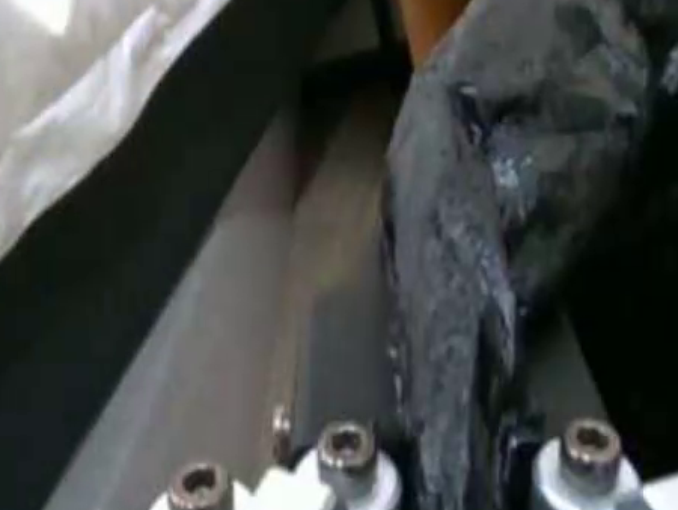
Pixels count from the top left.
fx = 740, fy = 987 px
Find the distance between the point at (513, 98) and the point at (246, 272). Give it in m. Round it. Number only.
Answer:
0.61
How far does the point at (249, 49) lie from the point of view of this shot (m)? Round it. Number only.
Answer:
0.68
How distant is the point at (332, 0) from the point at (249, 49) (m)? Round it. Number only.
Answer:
0.25
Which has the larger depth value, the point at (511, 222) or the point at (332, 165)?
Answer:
point at (332, 165)
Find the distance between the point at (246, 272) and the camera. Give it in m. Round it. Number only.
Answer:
0.72
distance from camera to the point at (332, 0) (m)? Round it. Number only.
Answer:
0.90
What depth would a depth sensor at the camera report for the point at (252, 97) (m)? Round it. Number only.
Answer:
0.69
